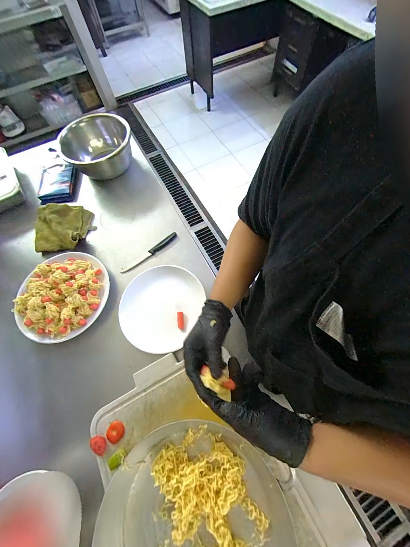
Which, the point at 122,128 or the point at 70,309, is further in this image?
the point at 122,128

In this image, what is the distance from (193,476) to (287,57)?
9.828 feet

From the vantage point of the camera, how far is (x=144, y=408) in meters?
0.453

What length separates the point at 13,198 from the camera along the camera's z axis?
72.3 centimetres

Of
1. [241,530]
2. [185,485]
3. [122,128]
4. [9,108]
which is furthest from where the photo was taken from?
[9,108]

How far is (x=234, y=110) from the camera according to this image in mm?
2259

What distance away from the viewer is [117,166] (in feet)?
2.523

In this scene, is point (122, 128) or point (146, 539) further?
point (122, 128)

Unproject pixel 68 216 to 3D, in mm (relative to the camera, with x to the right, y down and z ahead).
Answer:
(-472, -198, 697)

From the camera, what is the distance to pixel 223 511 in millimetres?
358

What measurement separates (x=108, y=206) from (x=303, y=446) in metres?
0.825

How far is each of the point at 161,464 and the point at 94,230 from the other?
0.658 m

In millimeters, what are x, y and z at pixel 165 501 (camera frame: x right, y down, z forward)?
(-73, 426, 377)

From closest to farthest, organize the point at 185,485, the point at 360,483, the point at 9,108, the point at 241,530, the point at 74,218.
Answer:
the point at 360,483, the point at 185,485, the point at 241,530, the point at 74,218, the point at 9,108

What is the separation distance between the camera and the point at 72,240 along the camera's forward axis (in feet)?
2.084

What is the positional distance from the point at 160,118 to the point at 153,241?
2.145 metres

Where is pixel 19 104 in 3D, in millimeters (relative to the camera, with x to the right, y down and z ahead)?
(-1692, -1536, 1834)

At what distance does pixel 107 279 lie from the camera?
1.960 ft

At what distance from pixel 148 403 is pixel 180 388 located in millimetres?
79

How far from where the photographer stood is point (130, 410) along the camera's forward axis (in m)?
0.452

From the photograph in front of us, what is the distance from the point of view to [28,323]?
1.721 ft

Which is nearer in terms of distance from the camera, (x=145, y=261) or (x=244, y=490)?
(x=244, y=490)

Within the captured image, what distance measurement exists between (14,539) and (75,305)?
1.371 feet
